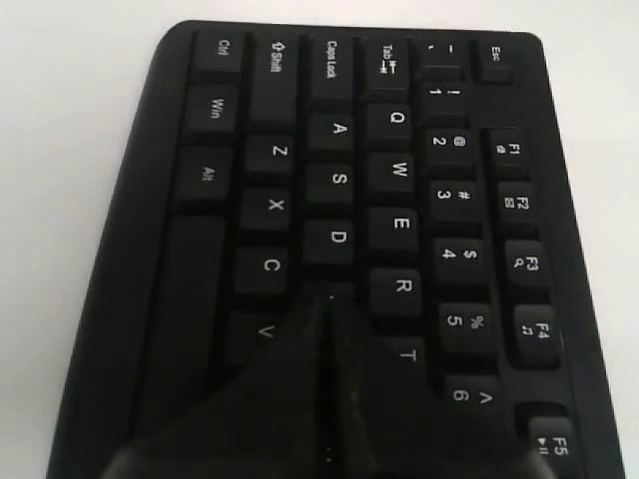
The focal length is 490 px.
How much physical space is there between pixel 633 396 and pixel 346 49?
142mm

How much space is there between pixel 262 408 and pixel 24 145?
5.67 inches

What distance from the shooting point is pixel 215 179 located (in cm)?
15.0

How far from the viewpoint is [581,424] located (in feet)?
0.420

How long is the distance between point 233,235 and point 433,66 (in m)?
0.090

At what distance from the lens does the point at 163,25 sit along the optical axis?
0.189 m

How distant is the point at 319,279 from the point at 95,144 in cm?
9.2

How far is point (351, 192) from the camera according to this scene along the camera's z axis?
0.149 meters

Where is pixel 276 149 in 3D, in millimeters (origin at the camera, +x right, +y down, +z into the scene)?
(-13, -22, 155)

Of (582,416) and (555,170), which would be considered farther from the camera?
(555,170)

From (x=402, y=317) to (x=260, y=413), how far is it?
2.97 inches

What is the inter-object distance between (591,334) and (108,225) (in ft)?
0.467

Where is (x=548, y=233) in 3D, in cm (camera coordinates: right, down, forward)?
(6.9, 0.4, 14.9)

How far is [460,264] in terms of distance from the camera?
0.141 meters

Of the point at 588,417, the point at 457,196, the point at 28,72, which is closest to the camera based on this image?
the point at 588,417

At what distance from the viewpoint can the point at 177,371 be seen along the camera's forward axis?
5.03 inches

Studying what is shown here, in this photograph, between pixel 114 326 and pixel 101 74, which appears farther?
pixel 101 74

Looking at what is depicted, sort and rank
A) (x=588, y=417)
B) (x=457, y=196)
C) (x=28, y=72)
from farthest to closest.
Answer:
(x=28, y=72)
(x=457, y=196)
(x=588, y=417)

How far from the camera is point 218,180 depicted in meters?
0.149

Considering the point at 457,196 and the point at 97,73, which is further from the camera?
the point at 97,73

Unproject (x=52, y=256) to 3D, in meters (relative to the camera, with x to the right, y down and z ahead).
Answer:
(-0.082, 0.012, 0.153)

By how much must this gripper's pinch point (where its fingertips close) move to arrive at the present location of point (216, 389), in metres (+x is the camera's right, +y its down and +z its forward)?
(-0.028, 0.010, 0.006)

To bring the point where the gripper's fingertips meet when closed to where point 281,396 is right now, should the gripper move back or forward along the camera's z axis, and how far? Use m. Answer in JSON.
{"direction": "back", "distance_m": 0.048}

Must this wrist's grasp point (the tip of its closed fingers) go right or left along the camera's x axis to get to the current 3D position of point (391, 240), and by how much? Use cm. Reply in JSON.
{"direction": "right", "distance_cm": 2.0}

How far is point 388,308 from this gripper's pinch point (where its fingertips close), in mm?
25

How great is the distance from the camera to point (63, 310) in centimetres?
14.6

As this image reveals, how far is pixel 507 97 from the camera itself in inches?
6.63
